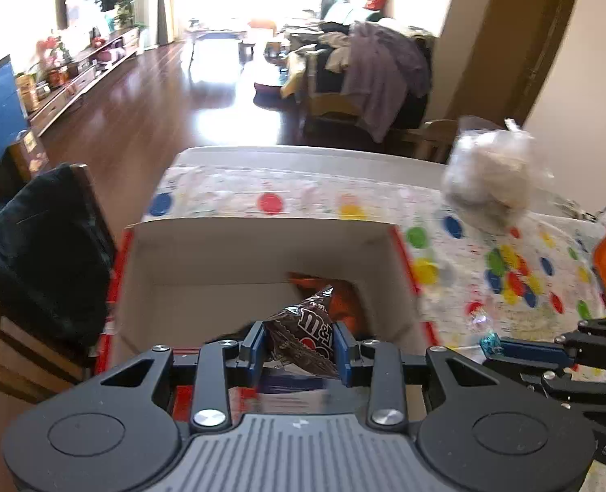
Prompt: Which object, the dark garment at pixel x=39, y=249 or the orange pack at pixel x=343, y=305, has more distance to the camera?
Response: The dark garment

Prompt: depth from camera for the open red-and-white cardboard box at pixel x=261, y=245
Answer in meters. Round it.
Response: About 0.31 m

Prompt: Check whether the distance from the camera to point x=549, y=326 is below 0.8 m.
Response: Yes

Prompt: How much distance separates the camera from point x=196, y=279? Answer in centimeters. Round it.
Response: About 34 cm

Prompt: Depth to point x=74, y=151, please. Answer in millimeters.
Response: About 1683 mm

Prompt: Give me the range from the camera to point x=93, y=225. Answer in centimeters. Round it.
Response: About 52 cm

